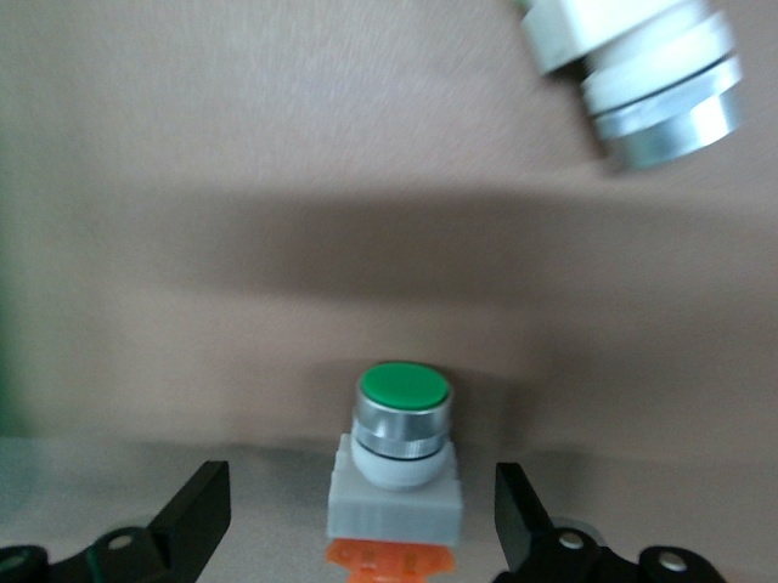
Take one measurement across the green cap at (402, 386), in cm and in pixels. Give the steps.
Physical size ≈ 2.4 cm
Opposite edges: (361, 386), (447, 386)
Size in pixels = 447 - 361 = 86 px
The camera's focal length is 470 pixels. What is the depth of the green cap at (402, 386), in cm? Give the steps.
Depth = focal length × physical size / size in pixels = 470 × 2.4 / 86 = 13.1 cm
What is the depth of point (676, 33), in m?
0.09
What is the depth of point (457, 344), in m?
0.14
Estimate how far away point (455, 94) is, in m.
0.12
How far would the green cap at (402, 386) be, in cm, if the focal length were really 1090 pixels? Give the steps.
Depth = focal length × physical size / size in pixels = 1090 × 2.4 / 86 = 30.4 cm
